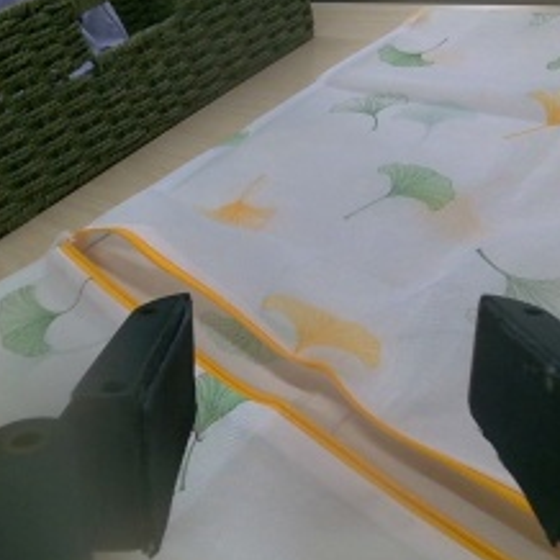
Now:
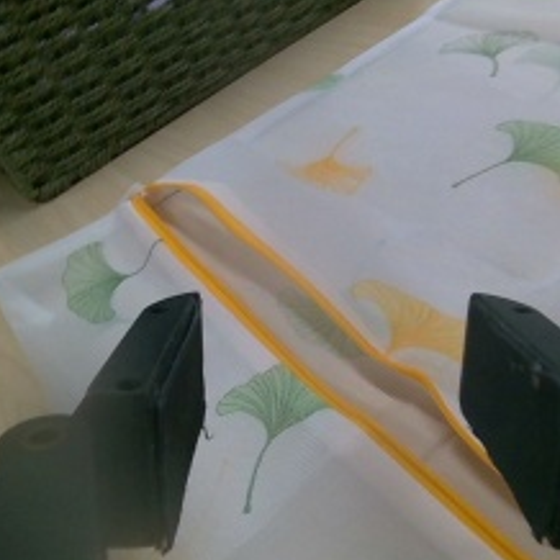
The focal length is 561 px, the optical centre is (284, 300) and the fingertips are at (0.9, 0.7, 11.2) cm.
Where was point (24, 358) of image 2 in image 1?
out of view
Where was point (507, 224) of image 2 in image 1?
[388, 245]
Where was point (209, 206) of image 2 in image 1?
[136, 245]
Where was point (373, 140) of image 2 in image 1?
[277, 184]
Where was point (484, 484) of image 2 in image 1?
[388, 453]
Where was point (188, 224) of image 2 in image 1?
[115, 264]
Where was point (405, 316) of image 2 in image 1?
[308, 321]
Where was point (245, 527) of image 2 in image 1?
[181, 504]
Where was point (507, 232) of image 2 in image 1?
[388, 251]
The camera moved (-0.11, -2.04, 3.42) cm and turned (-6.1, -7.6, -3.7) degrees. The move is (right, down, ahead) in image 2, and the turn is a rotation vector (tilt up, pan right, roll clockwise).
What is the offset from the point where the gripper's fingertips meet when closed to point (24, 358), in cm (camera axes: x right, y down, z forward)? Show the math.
In image 1: out of view, so can't triangulate
Estimated depth ≈ 26.0 cm
Right of the camera = (x − centre x) × depth / focal length = (24 − 284) × 26.0 / 561 = -12.0 cm
Down from the camera = (y − centre y) × depth / focal length = (358 − 300) × 26.0 / 561 = 2.7 cm
From the fingertips = (right, down, depth) − fingertips = (-12.0, 2.7, 26.0) − (0.9, 0.7, 11.2) = (-12.9, 2.0, 14.8) cm
Between the fingers? no
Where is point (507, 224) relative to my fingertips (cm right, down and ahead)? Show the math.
In image 1: (388, 245)
Lens distortion: small
Corrected for the turn = (388, 245) rotated by (6.1, 7.6, 3.7) degrees = (475, 190)
Parallax in y = 190 − 224 = -34 px
Pixels from centre = 190 − 300 = -110 px
Depth = (focal length × move down − pixels from centre × move ahead) / parallax = (561 × (-2.04) − (-110) × 3.42) / (-34) = (-1144.44 − (-376.2)) / (-34) = -768.24 / (-34) = 22.6 cm
Right of the camera = (x − centre x) × depth / focal length = (507 − 284) × 22.6 / 561 = 9.0 cm
Down from the camera = (y − centre y) × depth / focal length = (224 − 300) × 22.6 / 561 = -3.1 cm
From the fingertips = (right, down, depth) − fingertips = (9.0, -3.1, 22.6) − (0.9, 0.7, 11.2) = (8.1, -3.8, 11.4) cm
Between the fingers? no
